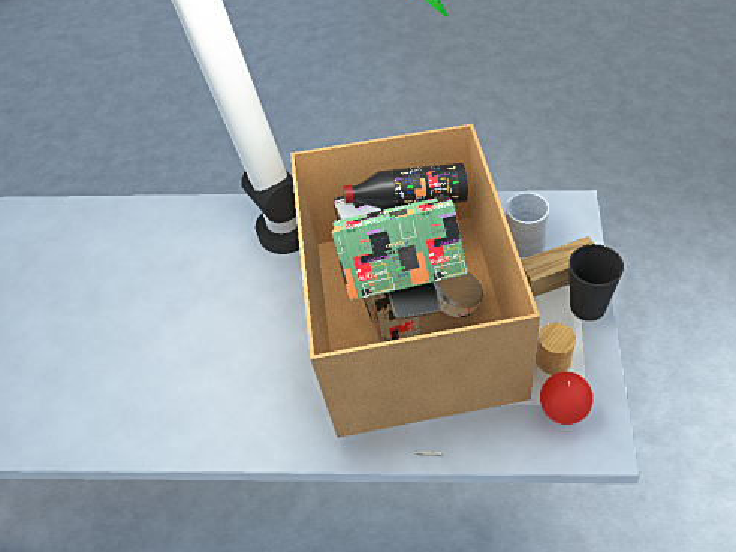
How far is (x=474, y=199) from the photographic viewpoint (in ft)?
4.131

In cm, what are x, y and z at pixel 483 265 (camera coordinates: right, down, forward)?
(20.5, -1.9, 126.3)

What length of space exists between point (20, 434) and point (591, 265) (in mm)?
936

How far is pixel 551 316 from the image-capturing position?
1181 mm

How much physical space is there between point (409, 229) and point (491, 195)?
174mm

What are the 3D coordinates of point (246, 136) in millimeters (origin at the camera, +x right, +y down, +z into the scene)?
(-187, -216, 1146)

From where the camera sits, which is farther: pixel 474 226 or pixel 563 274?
pixel 474 226

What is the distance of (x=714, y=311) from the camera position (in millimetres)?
2136

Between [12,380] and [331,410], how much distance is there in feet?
1.848

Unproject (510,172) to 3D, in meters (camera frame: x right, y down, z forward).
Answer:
(0.527, -0.381, 2.625)

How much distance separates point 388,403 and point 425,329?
7.65 inches

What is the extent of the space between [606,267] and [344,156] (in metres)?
0.464

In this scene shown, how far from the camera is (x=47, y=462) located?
1.132 meters

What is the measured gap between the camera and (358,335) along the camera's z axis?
120.2cm

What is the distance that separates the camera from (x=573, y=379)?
1.023 metres

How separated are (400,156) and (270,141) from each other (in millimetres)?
212

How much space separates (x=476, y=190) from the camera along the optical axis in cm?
122.5

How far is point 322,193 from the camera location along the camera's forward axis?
1.248 metres

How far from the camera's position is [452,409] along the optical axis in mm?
1076
